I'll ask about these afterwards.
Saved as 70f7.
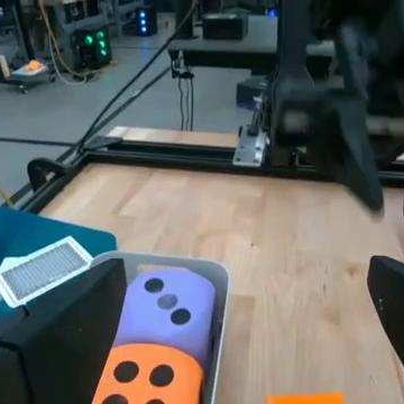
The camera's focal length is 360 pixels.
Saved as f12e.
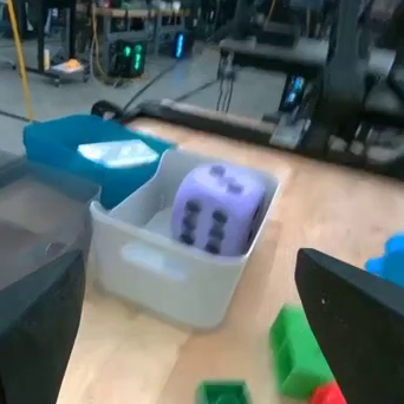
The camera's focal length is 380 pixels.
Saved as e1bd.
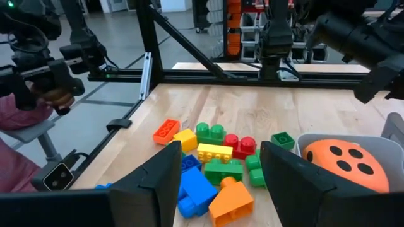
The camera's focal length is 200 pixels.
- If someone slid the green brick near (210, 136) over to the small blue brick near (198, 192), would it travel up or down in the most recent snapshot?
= down
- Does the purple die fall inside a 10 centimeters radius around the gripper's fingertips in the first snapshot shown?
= no
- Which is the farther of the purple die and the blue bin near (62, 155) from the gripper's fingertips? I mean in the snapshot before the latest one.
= blue bin
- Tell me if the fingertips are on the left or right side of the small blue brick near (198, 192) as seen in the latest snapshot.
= right
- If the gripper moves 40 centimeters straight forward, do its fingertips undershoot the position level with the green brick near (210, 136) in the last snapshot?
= no
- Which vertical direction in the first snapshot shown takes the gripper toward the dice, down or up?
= down
